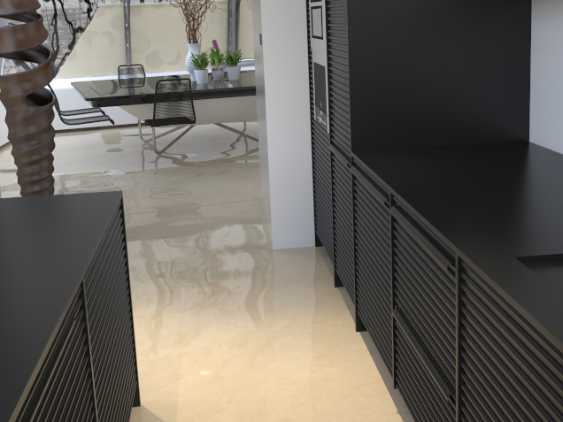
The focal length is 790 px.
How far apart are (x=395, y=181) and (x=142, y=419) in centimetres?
130

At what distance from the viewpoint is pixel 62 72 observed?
36.6 feet

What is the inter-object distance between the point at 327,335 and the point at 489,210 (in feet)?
4.83

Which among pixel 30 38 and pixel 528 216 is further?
pixel 30 38

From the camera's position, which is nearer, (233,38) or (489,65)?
(489,65)

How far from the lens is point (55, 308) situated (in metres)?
1.73

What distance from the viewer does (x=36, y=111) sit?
6489mm

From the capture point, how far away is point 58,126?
426 inches

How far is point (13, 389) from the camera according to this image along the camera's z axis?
135 centimetres

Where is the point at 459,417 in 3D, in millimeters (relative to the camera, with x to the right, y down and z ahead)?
(478, 552, 2139)

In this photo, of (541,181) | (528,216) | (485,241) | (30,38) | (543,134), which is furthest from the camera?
(30,38)

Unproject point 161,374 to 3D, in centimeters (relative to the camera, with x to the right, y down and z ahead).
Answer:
(-51, 69, 335)

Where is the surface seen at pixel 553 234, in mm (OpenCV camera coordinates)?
(728, 61, 2111)

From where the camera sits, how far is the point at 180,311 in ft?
13.3

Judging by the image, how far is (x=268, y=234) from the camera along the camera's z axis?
5.40m

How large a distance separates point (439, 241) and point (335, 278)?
2100 mm

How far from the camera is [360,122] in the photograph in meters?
3.46

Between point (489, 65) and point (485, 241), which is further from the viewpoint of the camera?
point (489, 65)

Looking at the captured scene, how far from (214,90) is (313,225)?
3392 mm

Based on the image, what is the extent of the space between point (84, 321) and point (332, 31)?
228cm

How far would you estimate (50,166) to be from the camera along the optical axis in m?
6.76

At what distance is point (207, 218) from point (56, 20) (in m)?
6.21

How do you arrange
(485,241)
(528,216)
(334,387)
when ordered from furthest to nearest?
1. (334,387)
2. (528,216)
3. (485,241)
